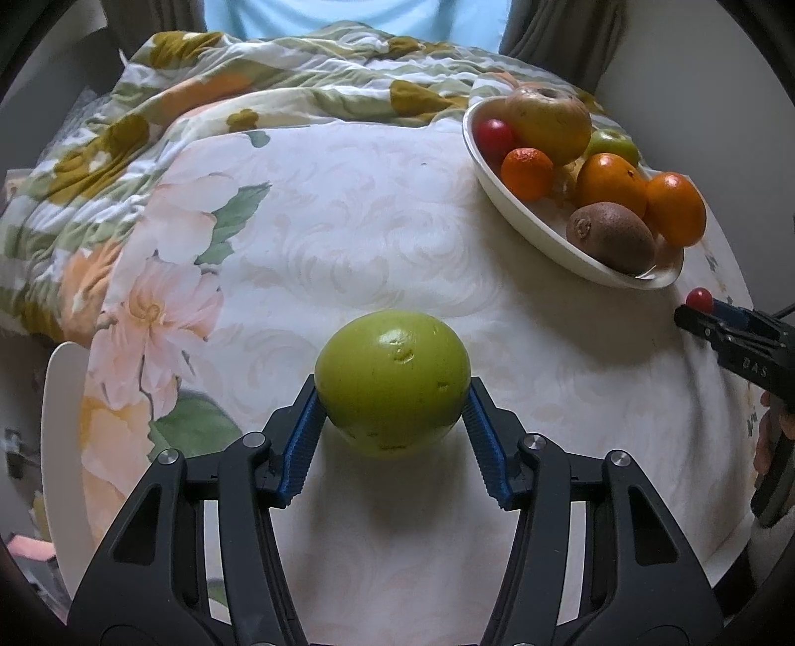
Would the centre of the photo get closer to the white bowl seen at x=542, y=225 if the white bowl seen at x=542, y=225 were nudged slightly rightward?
no
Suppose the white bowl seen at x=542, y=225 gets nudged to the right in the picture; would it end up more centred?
no
